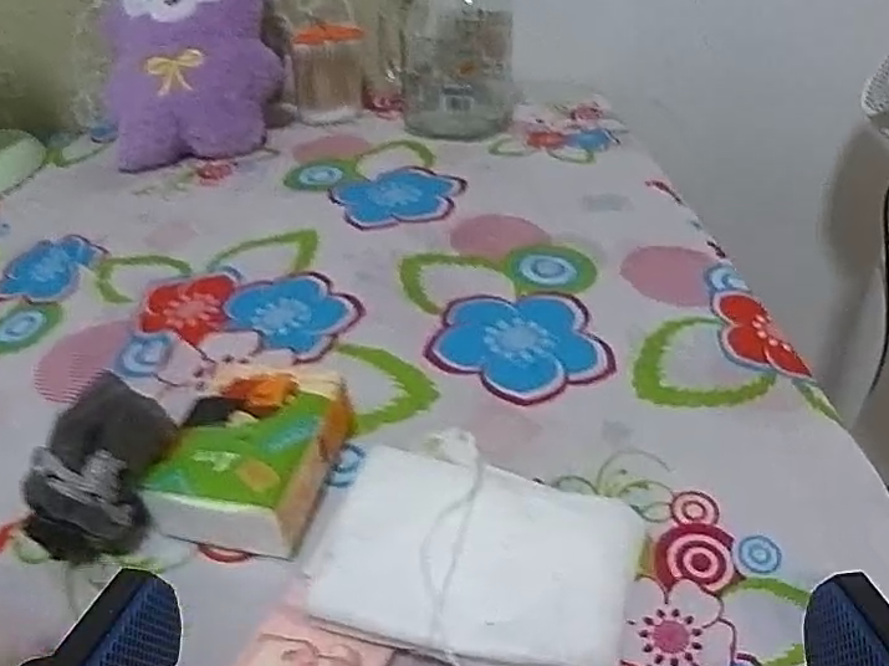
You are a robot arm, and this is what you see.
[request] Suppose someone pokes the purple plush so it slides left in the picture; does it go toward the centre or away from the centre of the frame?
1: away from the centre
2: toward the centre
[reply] 1
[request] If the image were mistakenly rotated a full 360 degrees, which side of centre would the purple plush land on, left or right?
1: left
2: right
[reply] 1
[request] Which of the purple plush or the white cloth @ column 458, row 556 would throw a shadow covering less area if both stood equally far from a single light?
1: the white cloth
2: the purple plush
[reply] 1
